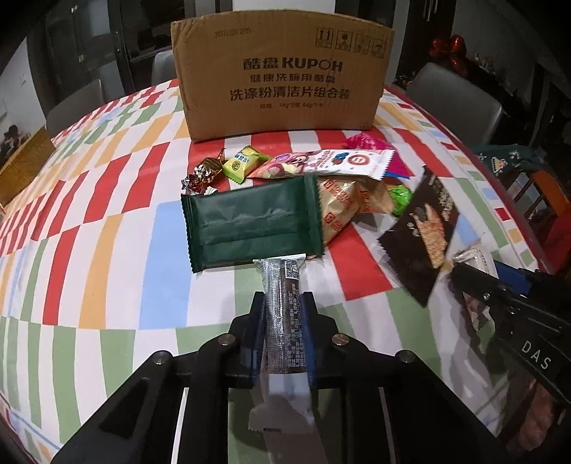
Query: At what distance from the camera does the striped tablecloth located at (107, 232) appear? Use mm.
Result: around 158 mm
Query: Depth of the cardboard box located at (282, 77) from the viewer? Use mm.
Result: around 178 mm
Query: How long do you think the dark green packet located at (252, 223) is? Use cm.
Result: around 8.7 cm
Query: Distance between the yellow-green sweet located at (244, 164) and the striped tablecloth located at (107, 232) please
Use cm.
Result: around 14.7 cm
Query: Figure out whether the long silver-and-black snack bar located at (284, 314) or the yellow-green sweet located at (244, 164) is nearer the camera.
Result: the long silver-and-black snack bar
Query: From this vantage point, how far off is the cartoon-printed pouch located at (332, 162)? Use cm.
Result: around 13.7 cm
